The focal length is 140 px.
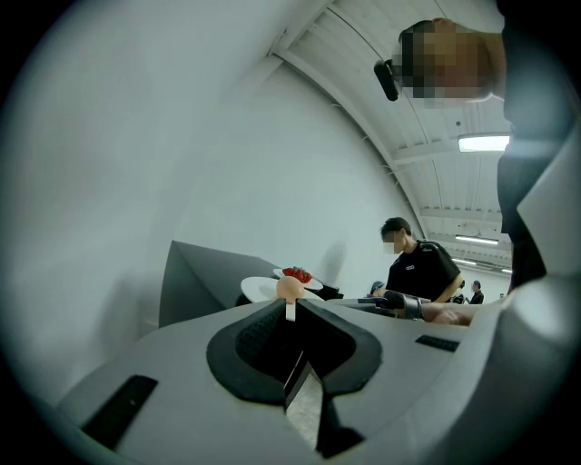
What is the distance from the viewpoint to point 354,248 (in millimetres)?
1514

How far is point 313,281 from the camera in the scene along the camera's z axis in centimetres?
41.6

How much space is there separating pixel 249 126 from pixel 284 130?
0.969 feet

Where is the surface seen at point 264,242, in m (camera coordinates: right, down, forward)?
(-0.182, 0.071, 0.954)

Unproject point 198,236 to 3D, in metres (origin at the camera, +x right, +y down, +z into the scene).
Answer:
(-0.547, 0.028, 0.727)

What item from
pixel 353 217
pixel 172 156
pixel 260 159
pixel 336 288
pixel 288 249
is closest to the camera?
pixel 336 288

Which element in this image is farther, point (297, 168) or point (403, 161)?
point (403, 161)

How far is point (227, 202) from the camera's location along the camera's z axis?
805 millimetres

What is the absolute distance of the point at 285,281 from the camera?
0.703 feet

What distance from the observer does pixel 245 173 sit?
84.8 cm

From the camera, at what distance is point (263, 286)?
237 millimetres

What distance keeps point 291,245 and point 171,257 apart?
2.732 feet

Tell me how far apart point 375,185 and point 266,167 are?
1.606 m

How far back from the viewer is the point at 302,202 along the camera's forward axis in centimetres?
109.6

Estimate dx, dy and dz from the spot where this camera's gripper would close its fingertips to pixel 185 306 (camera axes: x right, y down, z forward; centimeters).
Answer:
(-21.0, 9.1, 9.8)

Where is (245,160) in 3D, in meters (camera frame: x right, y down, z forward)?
(-0.302, -0.483, 0.838)

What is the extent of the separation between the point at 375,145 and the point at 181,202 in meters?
2.498

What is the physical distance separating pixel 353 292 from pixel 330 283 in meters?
0.536

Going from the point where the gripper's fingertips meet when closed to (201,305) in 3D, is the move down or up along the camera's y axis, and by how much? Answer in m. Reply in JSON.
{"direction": "down", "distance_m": 0.062}

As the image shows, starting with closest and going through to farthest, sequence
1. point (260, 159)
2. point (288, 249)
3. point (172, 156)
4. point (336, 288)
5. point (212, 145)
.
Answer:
point (336, 288) < point (172, 156) < point (212, 145) < point (260, 159) < point (288, 249)

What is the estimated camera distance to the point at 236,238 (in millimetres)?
851

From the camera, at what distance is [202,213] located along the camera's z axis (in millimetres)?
733

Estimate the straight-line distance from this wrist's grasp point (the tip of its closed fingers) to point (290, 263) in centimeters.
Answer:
98.4

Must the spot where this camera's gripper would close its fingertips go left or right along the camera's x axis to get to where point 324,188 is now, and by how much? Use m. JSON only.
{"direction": "right", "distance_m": 0.305}

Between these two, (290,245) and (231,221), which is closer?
(231,221)

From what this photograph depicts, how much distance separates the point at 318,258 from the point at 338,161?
1.011 metres

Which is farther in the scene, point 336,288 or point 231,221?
point 231,221
